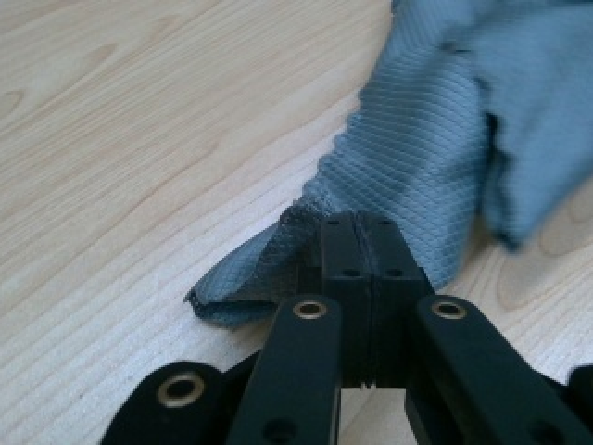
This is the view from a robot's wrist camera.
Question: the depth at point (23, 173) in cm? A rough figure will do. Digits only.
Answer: 18

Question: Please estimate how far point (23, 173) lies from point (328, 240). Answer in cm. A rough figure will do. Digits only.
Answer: 15

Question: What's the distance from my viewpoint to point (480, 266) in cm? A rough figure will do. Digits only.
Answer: 15

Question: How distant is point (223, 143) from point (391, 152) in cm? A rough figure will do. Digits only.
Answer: 8

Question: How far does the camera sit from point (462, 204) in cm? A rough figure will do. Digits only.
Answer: 11

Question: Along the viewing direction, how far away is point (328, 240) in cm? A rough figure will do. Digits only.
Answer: 9

